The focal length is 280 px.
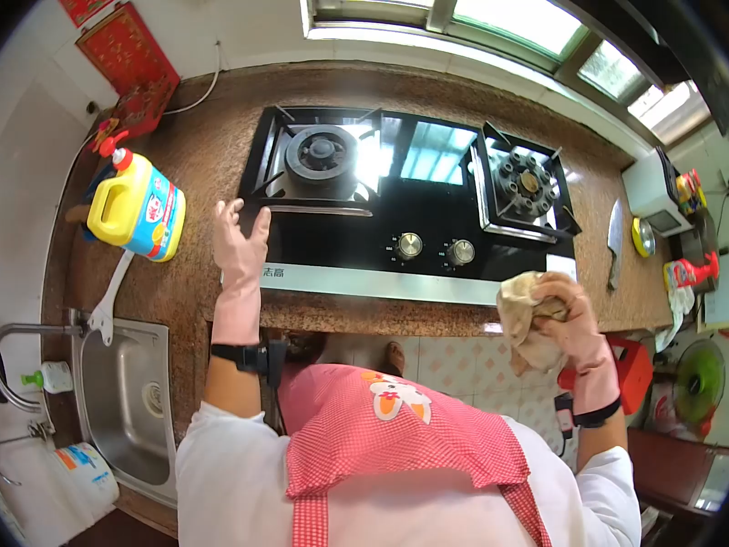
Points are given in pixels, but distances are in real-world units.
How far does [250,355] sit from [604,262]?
81.7 cm

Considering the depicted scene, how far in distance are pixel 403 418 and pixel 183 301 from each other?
450 millimetres

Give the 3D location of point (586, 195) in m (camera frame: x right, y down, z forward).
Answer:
(0.602, -0.220, 0.557)

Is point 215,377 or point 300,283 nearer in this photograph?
point 215,377

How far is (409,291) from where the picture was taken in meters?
0.457

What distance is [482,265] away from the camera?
1176 millimetres

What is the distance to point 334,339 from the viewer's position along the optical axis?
114.6 cm

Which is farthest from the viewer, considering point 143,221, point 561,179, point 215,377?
point 561,179

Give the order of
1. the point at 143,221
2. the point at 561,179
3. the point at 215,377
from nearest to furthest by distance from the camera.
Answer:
the point at 215,377 → the point at 143,221 → the point at 561,179

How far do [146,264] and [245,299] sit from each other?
1.066ft

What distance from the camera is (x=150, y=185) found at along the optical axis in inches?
13.25

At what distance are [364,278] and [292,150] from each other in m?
0.261

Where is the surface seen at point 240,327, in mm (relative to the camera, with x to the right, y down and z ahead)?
(-158, 68, 327)

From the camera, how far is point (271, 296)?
46.4 cm

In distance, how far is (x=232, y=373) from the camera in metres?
0.310

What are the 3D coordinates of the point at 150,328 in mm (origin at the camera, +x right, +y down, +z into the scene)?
(-430, 106, 432)

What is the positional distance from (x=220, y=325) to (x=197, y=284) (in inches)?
7.37

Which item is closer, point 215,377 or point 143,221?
point 215,377

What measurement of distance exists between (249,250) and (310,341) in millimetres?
761

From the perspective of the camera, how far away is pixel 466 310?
477 millimetres

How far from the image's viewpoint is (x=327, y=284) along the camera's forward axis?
0.453 m

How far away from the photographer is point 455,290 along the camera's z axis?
463mm
